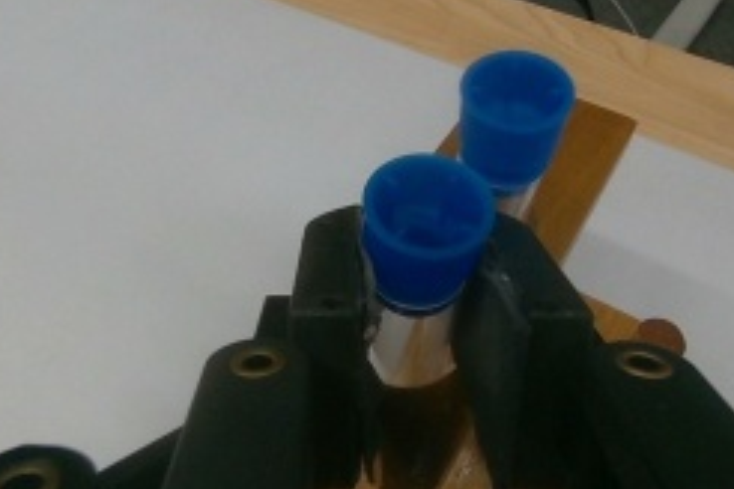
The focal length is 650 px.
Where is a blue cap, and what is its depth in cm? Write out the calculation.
Location: (425, 195)
Edges: (428, 156), (428, 311)
Size in the image = 311 - 156 = 155 px
Actual size ≈ 2.1 cm
Distance = focal length * actual size / size in the image = 650 * 2.1 / 155 = 8.8 cm
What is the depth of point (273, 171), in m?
0.26
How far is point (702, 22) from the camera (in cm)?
131.9
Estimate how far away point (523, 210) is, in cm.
9.5
